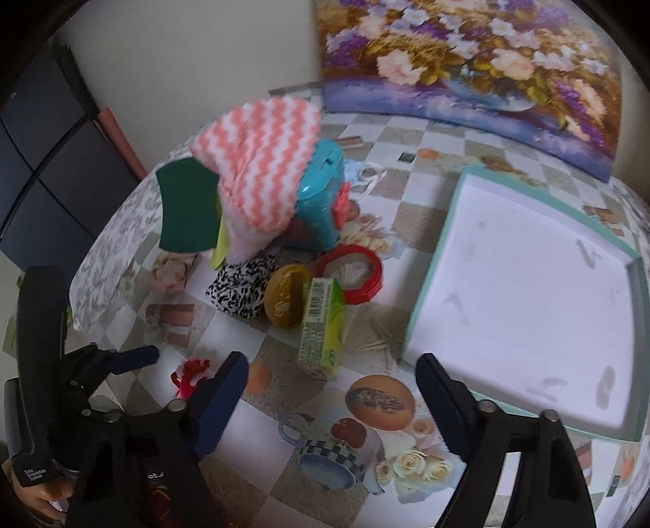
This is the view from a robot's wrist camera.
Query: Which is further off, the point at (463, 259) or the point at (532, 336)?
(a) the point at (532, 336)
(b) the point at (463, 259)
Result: b
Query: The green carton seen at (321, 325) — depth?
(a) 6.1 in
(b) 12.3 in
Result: a
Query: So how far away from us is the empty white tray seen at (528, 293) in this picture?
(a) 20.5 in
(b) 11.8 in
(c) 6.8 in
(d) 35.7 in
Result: c
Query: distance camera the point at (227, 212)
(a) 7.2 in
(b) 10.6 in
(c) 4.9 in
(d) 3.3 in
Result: a
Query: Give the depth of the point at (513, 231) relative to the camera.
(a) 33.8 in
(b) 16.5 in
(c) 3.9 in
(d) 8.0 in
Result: d
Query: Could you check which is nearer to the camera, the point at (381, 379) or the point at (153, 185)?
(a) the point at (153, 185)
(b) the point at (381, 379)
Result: b
